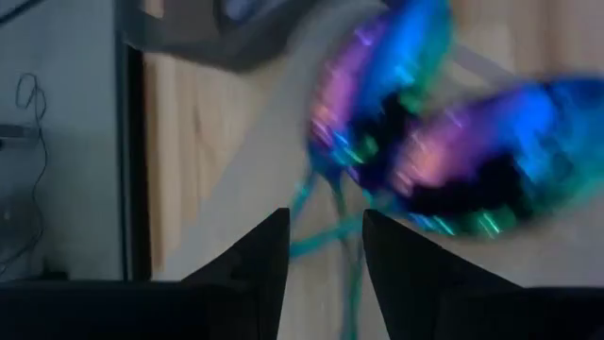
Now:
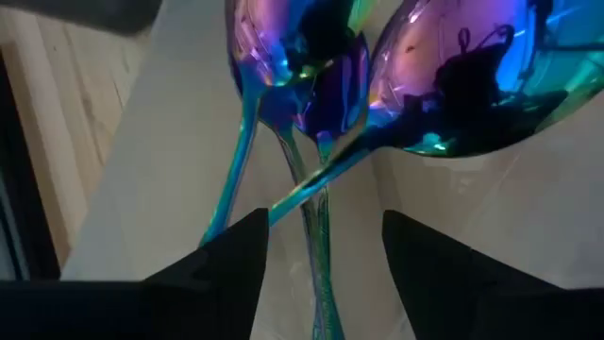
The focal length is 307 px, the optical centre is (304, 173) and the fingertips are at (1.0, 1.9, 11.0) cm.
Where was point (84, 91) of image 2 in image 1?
[197, 113]
